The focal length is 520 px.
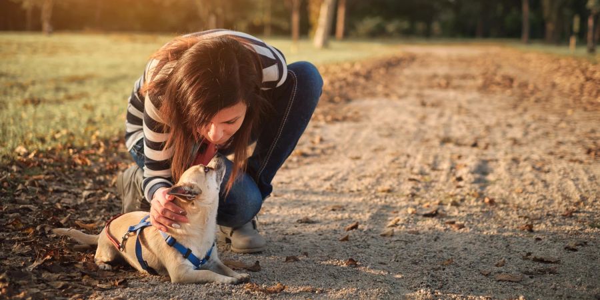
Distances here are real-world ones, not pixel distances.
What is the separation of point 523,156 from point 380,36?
1822 inches

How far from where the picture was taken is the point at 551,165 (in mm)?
6230

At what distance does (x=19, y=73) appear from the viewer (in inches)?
538

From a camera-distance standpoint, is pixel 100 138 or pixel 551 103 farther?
pixel 551 103

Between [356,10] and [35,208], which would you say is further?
[356,10]

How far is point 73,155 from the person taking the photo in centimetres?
619

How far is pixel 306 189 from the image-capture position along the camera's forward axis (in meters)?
5.57

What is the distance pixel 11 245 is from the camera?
372 cm

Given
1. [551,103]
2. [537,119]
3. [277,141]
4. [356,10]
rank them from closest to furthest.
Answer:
[277,141]
[537,119]
[551,103]
[356,10]

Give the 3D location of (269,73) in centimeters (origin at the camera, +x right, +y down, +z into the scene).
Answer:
(-20, -50, 343)

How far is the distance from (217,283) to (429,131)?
5831 millimetres

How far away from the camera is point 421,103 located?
11109mm

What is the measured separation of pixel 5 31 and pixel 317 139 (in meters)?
37.1

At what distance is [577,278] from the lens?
3387 mm

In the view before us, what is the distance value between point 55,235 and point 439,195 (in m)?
3.56

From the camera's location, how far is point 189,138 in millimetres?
3262

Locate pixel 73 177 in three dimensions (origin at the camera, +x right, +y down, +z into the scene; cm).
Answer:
(-239, 29, 552)

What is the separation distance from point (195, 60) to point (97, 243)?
1.71 meters

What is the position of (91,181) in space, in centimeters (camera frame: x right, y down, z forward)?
(-218, 32, 548)

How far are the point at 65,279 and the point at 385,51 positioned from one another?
91.5 feet

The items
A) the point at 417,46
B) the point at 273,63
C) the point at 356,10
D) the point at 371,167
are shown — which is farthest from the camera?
the point at 356,10

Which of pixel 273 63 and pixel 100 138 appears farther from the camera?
pixel 100 138

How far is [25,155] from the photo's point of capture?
594cm
